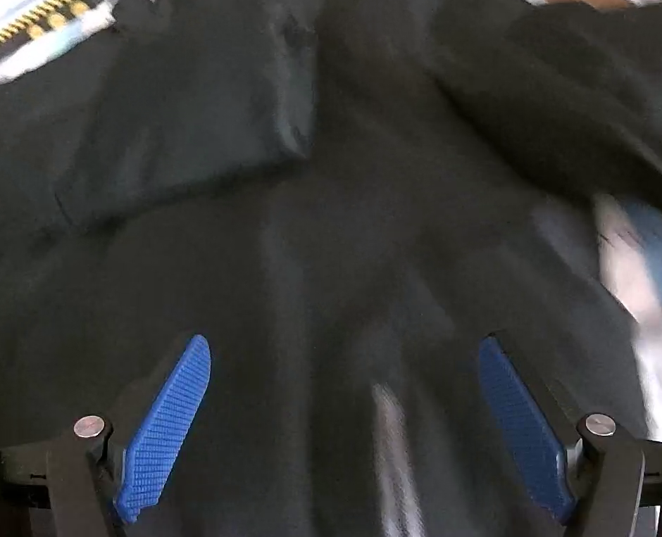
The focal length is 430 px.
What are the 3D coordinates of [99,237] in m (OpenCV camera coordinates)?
(-0.134, -0.015, 0.226)

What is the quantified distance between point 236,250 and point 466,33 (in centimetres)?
17.9

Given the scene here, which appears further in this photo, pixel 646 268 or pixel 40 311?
pixel 40 311

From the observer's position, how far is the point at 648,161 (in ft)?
0.423

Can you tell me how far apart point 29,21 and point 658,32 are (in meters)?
0.780

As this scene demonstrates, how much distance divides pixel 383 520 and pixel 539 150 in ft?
0.512

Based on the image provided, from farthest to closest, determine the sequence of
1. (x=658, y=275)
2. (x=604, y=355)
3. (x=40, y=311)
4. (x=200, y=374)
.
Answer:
1. (x=40, y=311)
2. (x=658, y=275)
3. (x=604, y=355)
4. (x=200, y=374)

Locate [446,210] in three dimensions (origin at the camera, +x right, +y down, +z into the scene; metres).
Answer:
(0.048, -0.024, 0.175)

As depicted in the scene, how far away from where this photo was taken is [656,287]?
0.526 feet

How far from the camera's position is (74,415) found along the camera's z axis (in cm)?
15.7

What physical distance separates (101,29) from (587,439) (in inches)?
18.71

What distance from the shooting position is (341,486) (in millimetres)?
129

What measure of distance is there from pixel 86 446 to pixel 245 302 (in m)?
0.107

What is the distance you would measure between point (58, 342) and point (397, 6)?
0.277 m

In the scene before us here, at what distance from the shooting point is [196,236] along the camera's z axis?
0.199 meters

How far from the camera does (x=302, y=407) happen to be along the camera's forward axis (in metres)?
0.147

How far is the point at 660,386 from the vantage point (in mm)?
142

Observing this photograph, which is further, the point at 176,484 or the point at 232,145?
the point at 232,145

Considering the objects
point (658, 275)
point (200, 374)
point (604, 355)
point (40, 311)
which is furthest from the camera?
point (40, 311)

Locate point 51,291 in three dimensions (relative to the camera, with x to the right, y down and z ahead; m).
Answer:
(-0.158, 0.017, 0.210)

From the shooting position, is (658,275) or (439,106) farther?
(439,106)

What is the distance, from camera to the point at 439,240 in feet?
0.555

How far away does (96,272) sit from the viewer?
20.6 cm
